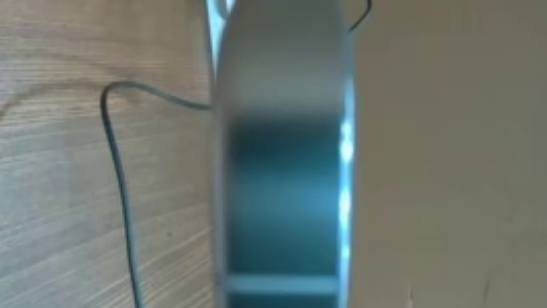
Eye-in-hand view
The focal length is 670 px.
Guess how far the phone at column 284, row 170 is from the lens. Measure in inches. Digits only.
2.1
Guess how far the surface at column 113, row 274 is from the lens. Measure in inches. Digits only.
18.3
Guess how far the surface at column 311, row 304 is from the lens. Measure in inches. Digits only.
2.3
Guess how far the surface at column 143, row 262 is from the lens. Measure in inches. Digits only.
19.9
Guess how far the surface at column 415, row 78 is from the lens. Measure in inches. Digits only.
38.9
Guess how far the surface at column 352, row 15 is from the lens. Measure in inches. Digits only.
39.7
